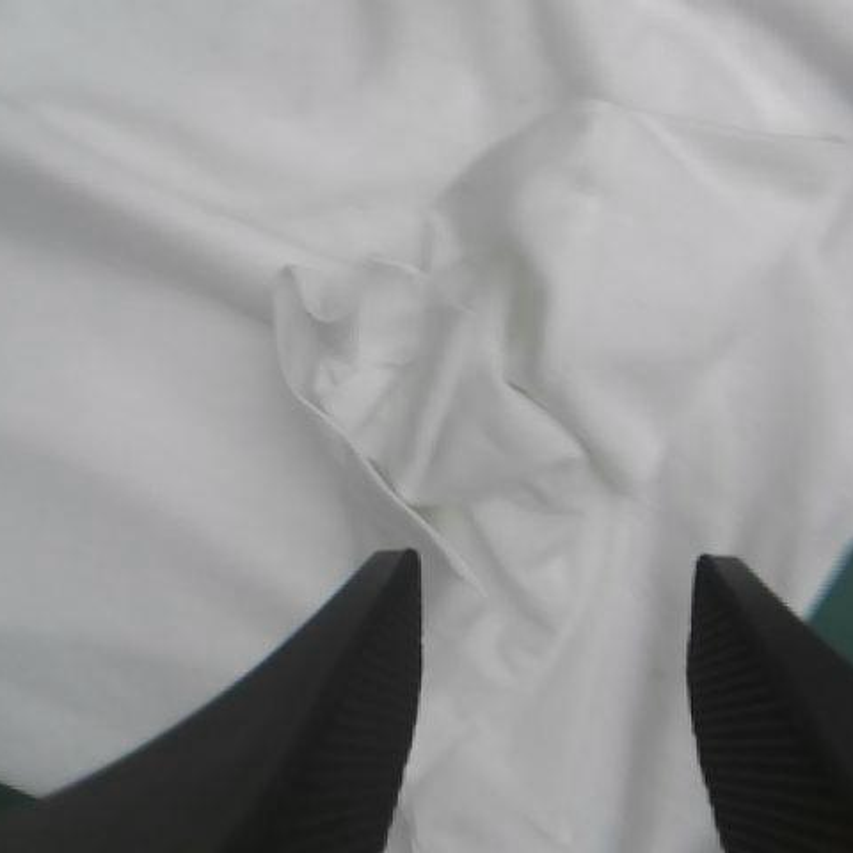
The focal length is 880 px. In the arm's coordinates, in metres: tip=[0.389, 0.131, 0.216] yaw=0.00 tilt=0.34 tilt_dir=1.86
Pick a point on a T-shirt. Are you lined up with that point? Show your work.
T-shirt: pixel (478, 393)
Spot straight below the gripper: (594, 481)
Error right in the image ≈ -0.033 m
Error up in the image ≈ 0.024 m
Image right, in the arm's axes = (cos(yaw), sin(yaw)) = (cos(0.00), sin(0.00)) = (1.000, 0.000)
Image up, in the arm's axes = (-sin(yaw), cos(yaw)) = (0.000, 1.000)
Move = error right × image right + error up × image up = -0.033 × (1.000, 0.000) + 0.024 × (0.000, 1.000) = (-0.033, 0.024) m
Target = tip + move = (0.389, 0.131) + (-0.033, 0.024) = (0.356, 0.155) m
Length of the move = √((-0.033)² + 0.024²) = 0.041 m
Lined up (within 0.02 m)? 0.041 ≥ 0.02, so no
